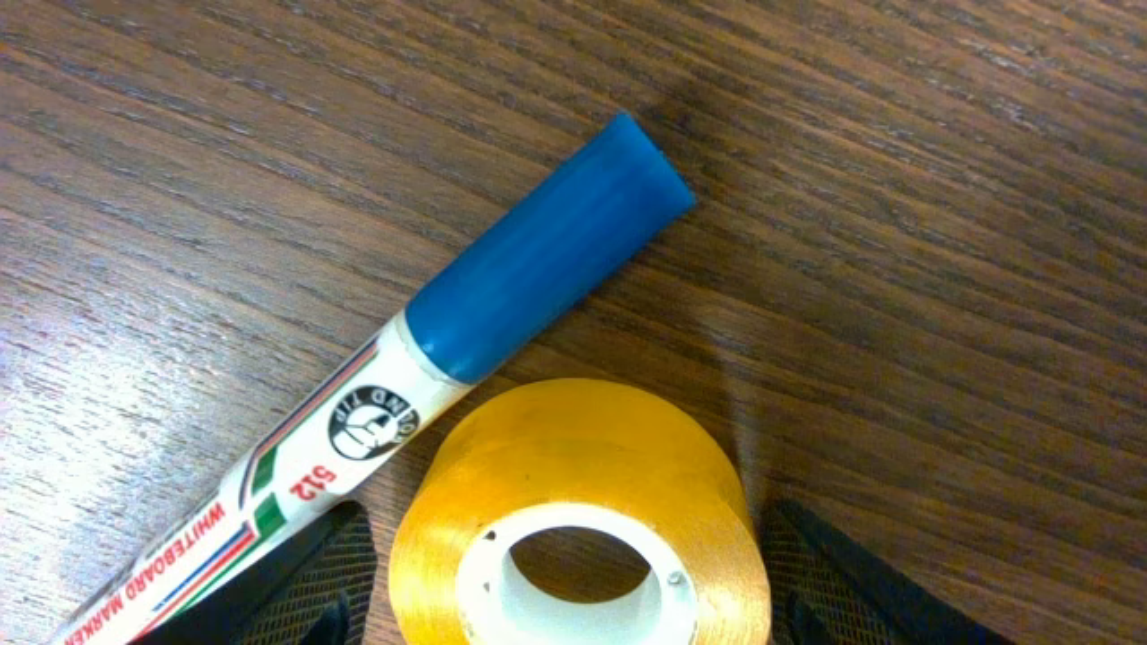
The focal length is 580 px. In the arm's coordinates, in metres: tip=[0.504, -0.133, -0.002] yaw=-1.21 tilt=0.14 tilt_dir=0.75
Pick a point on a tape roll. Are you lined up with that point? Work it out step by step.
Tape roll: at (576, 454)
Going straight down, the gripper lands at: (571, 512)
Offset right in the image ≈ 0.001 m
Offset up in the image ≈ 0.023 m
Image right, in the arm's axes = (cos(yaw), sin(yaw)) = (cos(-1.21), sin(-1.21)) = (0.353, -0.936)
Image up, in the arm's axes = (-sin(yaw), cos(yaw)) = (0.936, 0.353)
Move = offset right × image right + offset up × image up = 0.001 × (0.353, -0.936) + 0.023 × (0.936, 0.353) = (0.022, 0.007) m
Target = tip + move = (0.504, -0.133) + (0.022, 0.007) = (0.526, -0.126) m
Length of the move = √(0.022² + 0.007²) = 0.023 m
Lined up (within 0.02 m)? 0.023 ≥ 0.02, so no
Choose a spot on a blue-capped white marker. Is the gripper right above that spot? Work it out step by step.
Blue-capped white marker: at (615, 194)
Going straight down, the gripper lands at: (571, 512)
Offset right in the image ≈ 0.006 m
Offset up in the image ≈ 0.055 m
Image right, in the arm's axes = (cos(yaw), sin(yaw)) = (cos(-1.21), sin(-1.21)) = (0.353, -0.936)
Image up, in the arm's axes = (-sin(yaw), cos(yaw)) = (0.936, 0.353)
Move = offset right × image right + offset up × image up = 0.006 × (0.353, -0.936) + 0.055 × (0.936, 0.353) = (0.054, 0.014) m
Target = tip + move = (0.504, -0.133) + (0.054, 0.014) = (0.558, -0.119) m
Length of the move = √(0.054² + 0.014²) = 0.056 m
Lined up (within 0.02 m)? 0.056 ≥ 0.02, so no
